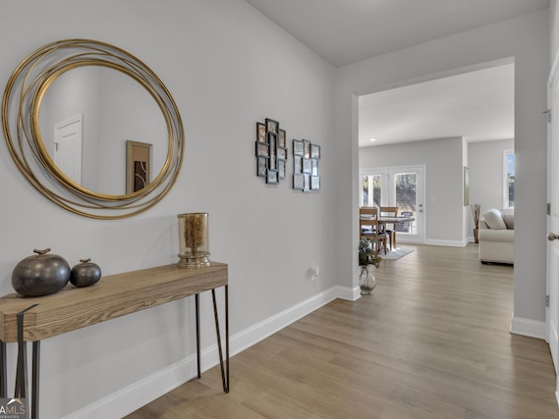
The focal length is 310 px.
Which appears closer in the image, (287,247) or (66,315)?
(66,315)

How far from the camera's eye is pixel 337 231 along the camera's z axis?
372 centimetres

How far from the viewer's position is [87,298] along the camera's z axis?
126cm

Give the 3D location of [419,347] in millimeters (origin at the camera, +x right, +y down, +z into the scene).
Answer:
(1095, 1088, 2461)

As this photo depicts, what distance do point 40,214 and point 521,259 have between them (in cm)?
344

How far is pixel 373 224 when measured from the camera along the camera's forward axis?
6.23 m

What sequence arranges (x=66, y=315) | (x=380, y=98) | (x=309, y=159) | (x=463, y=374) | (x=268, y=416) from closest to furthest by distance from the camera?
1. (x=66, y=315)
2. (x=268, y=416)
3. (x=463, y=374)
4. (x=309, y=159)
5. (x=380, y=98)

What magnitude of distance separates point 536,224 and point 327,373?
7.05ft

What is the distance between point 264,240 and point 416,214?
691 centimetres

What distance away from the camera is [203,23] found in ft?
7.10

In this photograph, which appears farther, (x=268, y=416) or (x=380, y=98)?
(x=380, y=98)

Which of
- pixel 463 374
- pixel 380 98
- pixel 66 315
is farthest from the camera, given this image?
pixel 380 98

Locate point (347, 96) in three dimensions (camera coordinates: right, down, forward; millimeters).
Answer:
(793, -1324, 3666)

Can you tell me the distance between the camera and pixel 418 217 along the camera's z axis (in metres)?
8.43

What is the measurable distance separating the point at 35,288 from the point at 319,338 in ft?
6.87

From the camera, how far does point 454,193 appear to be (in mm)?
7850

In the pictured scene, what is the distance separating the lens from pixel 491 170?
8.26 meters

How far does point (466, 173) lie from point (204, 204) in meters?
8.12

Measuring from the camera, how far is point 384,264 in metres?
5.67

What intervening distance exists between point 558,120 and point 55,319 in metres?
3.08

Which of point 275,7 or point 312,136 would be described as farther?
point 312,136

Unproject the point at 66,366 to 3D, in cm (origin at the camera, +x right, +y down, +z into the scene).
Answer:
(-102, 75, 149)

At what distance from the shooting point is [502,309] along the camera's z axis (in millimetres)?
3291
